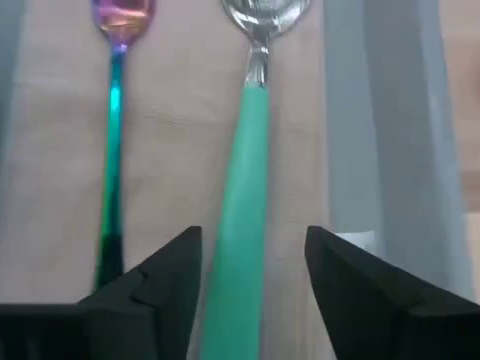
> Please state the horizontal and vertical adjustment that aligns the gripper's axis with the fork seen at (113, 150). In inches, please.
2.0 inches to the left, then 0.9 inches up
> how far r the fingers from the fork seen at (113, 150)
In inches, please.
roughly 2.4 inches
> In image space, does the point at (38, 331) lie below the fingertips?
yes
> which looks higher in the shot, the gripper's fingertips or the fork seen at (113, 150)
the fork seen at (113, 150)
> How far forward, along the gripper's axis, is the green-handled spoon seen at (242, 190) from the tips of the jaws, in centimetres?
roughly 0.8 centimetres
